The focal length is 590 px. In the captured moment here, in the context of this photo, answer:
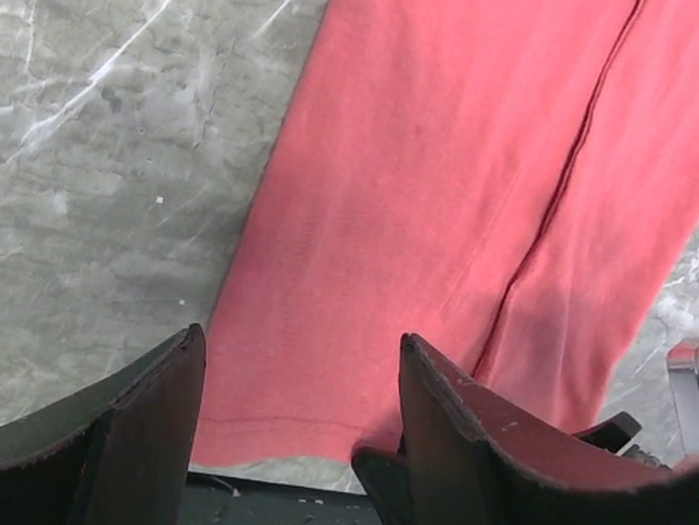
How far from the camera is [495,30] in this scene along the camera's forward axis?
0.25m

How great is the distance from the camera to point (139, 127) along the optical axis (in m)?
0.20

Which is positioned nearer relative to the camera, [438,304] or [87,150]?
[87,150]

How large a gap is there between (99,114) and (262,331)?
11.1 centimetres

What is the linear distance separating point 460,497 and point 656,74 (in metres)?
0.29

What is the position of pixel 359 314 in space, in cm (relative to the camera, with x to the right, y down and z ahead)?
(0.4, 2.5, 27.9)

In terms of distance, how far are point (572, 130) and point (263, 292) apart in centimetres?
17.1

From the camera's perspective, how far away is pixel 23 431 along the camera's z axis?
0.258 feet

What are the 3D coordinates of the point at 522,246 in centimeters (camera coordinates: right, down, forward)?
(8.9, -0.8, 30.8)

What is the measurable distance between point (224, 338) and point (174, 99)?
10.1 centimetres

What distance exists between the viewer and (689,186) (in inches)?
13.78

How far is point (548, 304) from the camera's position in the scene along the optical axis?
33.4 centimetres

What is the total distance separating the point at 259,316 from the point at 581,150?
18.0 cm

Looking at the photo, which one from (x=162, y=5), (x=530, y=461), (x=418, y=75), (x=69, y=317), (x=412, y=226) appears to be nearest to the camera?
(x=530, y=461)

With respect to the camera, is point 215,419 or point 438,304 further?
point 438,304

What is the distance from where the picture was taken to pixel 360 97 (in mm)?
236

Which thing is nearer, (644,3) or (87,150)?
(87,150)

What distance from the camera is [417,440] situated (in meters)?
0.12

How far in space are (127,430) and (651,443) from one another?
0.46 meters

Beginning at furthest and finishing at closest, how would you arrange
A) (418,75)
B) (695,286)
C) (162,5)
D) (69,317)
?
(695,286)
(418,75)
(69,317)
(162,5)

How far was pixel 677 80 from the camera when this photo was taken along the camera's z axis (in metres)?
0.31

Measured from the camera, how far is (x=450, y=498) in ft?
0.30

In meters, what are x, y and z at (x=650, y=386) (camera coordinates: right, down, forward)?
(0.213, 0.088, 0.419)
